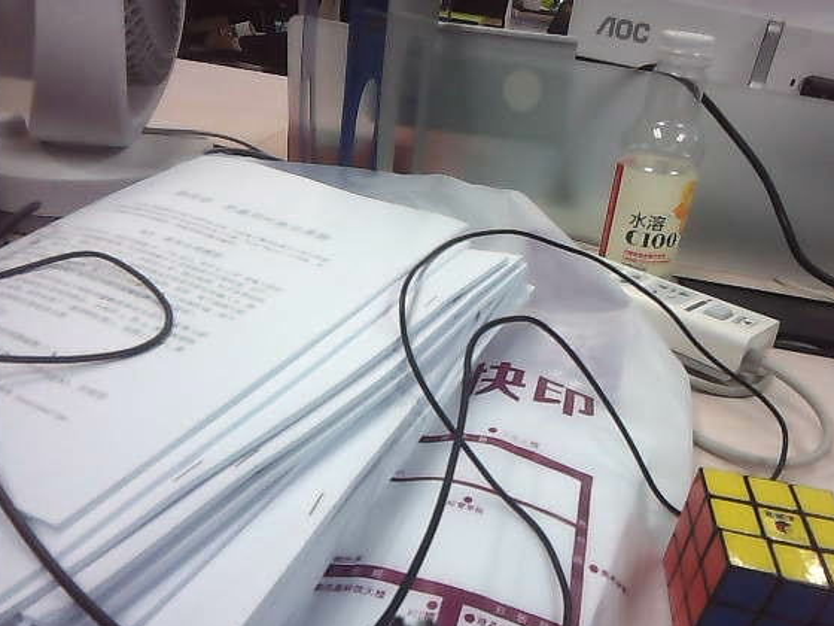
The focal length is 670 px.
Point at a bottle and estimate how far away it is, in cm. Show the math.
Position in the image: (656, 172)
Edge pixels: (631, 143), (699, 159)
Apparent span = √((699 - 631)² + (159 - 143)²) = 70 px
True span ≈ 5.3 cm
Distance from the camera = focal length × true span / apparent span = 670 × 5.3 / 70 = 50.7 cm
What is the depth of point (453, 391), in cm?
32.9
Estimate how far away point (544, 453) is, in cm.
32.5
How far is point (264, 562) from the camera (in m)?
0.206
